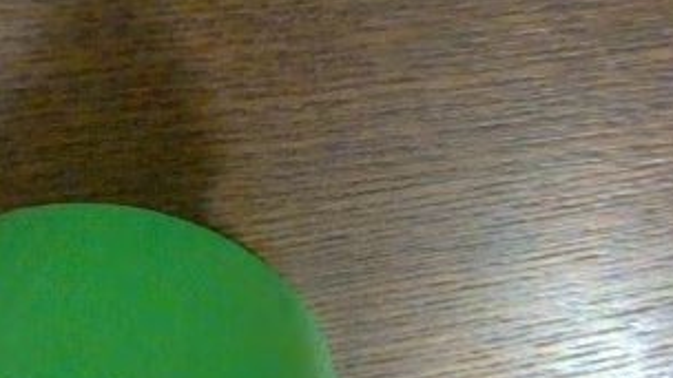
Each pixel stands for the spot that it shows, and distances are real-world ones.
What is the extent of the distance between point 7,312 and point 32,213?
30 millimetres

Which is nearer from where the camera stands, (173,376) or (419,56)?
(173,376)

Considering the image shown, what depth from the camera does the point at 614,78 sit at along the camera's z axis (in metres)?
0.120

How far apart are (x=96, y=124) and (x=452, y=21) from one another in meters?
0.058

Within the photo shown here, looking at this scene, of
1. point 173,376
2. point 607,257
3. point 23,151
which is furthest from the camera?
point 607,257

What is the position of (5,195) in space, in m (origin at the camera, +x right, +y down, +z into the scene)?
(-0.053, 0.001, 0.114)

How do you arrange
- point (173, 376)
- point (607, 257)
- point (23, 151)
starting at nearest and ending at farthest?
point (173, 376) < point (23, 151) < point (607, 257)

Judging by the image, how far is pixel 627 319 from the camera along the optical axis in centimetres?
13.9

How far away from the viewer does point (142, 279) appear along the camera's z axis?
98 millimetres

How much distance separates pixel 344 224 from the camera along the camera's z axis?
0.124 meters

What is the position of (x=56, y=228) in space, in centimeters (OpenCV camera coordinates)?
(-4.2, 0.6, 10.7)

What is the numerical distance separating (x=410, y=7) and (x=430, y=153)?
0.080ft

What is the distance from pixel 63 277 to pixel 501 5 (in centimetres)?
7.6

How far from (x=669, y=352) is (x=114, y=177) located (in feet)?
0.366

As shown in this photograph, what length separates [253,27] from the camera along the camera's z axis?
4.30 inches

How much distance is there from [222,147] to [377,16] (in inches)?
1.26

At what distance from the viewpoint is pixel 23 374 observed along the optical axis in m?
0.076

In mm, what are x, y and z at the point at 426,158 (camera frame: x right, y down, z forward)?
(15, -5, 121)

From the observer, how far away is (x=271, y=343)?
0.334ft

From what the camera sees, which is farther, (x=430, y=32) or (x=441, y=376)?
(x=441, y=376)

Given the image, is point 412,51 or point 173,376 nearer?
point 173,376

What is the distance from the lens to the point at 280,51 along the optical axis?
11.1 cm

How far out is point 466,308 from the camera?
134 millimetres
